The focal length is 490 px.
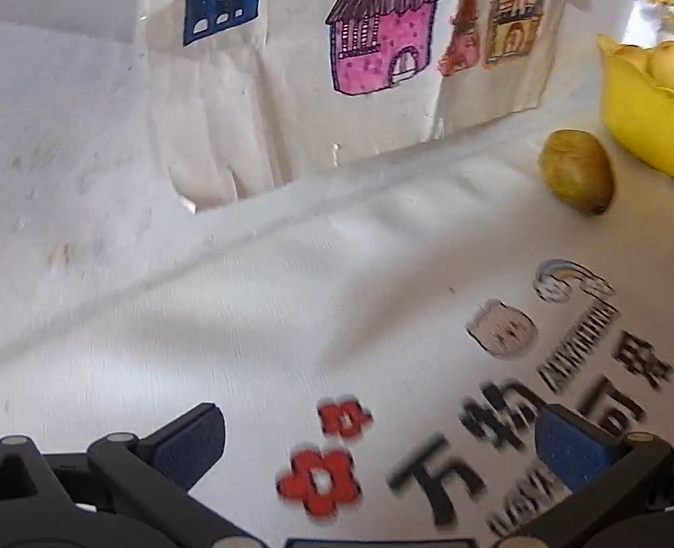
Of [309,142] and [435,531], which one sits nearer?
[435,531]

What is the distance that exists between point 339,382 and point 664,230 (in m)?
0.30

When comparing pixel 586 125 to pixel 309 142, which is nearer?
pixel 309 142

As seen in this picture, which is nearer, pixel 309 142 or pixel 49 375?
pixel 49 375

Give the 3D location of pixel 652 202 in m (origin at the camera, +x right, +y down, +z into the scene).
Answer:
(0.274, -0.065, 0.359)

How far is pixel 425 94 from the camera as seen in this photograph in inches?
11.20

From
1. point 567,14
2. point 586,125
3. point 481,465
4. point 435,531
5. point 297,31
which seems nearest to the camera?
point 435,531

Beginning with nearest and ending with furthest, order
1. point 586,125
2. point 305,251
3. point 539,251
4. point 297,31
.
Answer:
point 297,31
point 305,251
point 539,251
point 586,125

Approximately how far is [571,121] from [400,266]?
0.33 metres

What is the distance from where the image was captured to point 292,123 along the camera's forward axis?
0.754 ft

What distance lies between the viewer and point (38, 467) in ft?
0.25

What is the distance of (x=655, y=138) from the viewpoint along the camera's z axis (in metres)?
0.37

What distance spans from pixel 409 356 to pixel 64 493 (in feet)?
0.56

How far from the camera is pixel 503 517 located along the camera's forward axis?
0.16 meters

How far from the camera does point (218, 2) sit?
0.18 m

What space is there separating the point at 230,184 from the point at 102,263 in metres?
0.07

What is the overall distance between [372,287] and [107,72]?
16.3cm

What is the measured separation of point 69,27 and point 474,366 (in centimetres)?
22.4

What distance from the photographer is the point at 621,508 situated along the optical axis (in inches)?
2.49

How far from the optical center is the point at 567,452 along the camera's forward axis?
0.358 feet

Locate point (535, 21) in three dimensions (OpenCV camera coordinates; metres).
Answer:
(0.153, -0.203, 0.327)

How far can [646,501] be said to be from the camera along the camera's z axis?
69 mm

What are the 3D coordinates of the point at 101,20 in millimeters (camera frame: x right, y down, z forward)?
(-90, -95, 150)
